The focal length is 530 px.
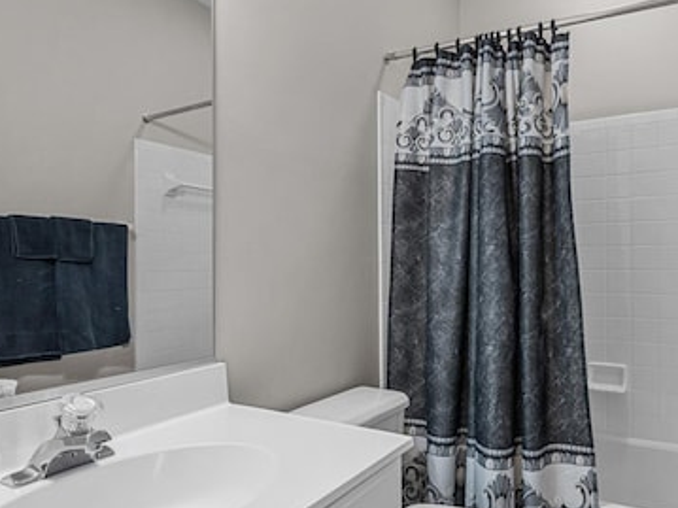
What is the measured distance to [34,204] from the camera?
1.07 meters

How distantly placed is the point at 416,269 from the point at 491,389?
1.59ft

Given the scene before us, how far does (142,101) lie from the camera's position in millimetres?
1229

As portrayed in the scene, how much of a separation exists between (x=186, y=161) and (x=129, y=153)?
0.12m

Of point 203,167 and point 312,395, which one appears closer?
point 203,167

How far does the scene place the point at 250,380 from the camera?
1427 millimetres

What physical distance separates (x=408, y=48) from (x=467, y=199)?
0.79 metres

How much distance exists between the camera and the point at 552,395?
154 cm

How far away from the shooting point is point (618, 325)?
2.09 meters

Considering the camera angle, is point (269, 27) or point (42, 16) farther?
point (269, 27)

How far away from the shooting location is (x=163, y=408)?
121cm

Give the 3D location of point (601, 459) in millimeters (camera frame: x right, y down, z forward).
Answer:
(1122, 884, 2064)

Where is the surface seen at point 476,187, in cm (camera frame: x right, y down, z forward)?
(45, -21, 163)

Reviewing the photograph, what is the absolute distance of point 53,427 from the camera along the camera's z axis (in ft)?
3.49

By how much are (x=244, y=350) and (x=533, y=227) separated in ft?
2.94

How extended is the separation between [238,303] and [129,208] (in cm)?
34

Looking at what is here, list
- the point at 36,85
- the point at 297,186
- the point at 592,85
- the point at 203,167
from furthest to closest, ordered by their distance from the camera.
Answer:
the point at 592,85 → the point at 297,186 → the point at 203,167 → the point at 36,85

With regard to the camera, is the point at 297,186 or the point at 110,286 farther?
the point at 297,186

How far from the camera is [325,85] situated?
168 centimetres

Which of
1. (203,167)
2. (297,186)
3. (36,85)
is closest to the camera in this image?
(36,85)

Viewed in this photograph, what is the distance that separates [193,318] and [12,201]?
1.40 ft

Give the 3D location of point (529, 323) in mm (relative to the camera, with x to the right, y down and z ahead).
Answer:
(584, 214, 1522)

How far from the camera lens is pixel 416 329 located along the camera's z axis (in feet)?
5.87
